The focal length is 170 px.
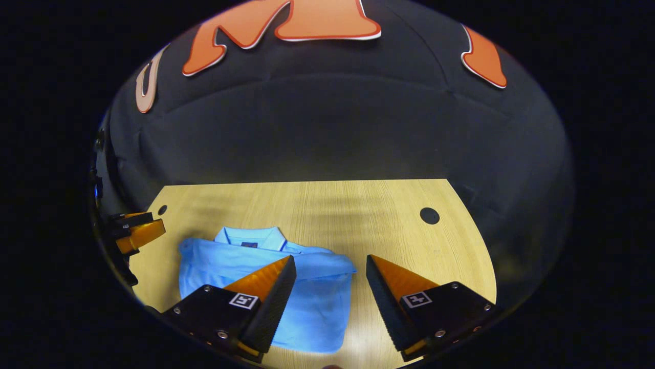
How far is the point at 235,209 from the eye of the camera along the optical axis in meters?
0.362

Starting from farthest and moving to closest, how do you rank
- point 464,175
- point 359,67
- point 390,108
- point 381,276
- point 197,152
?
point 464,175, point 197,152, point 390,108, point 359,67, point 381,276

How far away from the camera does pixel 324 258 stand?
257mm

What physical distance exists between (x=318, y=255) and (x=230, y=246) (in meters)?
0.184

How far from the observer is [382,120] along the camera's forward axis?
0.872 ft

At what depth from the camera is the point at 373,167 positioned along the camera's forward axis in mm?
376

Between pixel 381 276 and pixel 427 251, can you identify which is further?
pixel 427 251

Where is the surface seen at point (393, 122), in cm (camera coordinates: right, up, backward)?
(12.1, 14.1, -26.6)

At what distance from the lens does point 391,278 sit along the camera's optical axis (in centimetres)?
9.7

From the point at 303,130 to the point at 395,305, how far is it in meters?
0.316

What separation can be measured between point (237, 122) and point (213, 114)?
0.210 ft

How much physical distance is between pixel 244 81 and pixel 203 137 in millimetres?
192

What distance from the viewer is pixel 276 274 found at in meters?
0.108

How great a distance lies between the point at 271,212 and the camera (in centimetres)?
35.6

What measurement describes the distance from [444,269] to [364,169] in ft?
1.020

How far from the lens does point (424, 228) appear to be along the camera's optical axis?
29.5 cm

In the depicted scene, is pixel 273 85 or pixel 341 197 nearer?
pixel 273 85

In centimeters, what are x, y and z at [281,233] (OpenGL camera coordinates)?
(-9.5, -10.3, -31.1)

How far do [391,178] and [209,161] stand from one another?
497 mm

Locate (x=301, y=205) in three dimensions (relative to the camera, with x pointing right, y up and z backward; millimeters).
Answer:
(-62, -42, -370)

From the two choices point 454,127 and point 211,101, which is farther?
point 454,127

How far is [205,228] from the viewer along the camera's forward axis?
1.022 ft

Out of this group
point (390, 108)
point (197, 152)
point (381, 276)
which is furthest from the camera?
point (197, 152)
